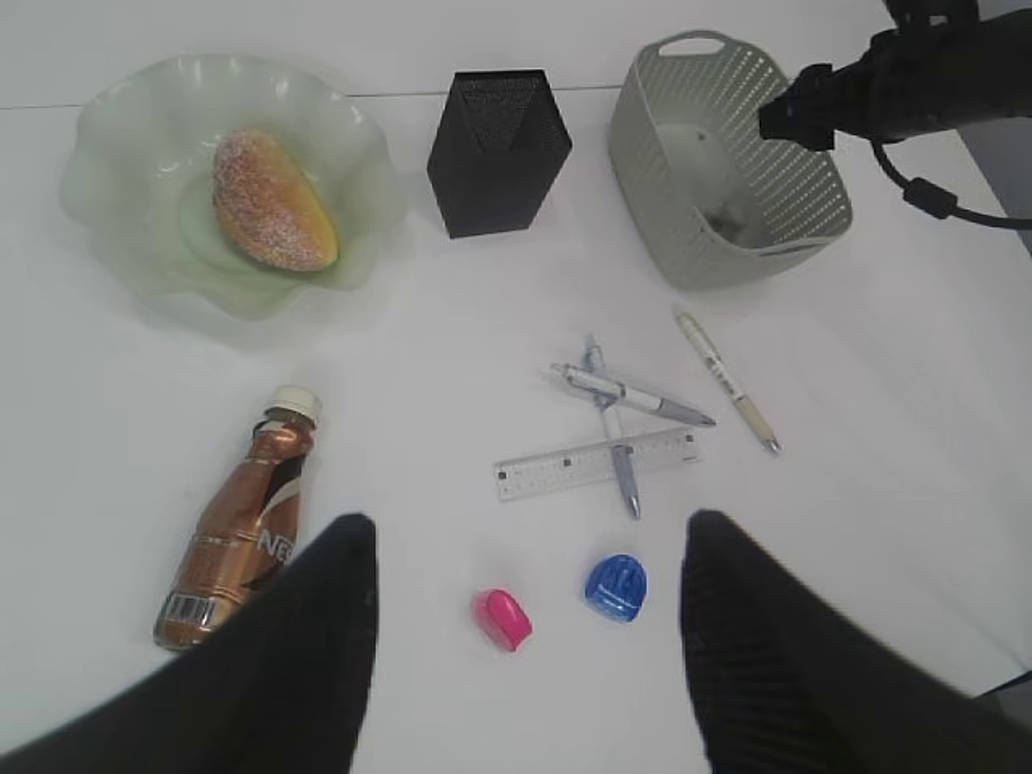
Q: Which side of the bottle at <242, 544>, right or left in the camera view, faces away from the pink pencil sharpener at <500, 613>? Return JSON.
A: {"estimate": "left"}
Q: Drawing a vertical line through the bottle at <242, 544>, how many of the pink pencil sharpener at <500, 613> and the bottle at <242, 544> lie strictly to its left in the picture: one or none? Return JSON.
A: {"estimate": "none"}
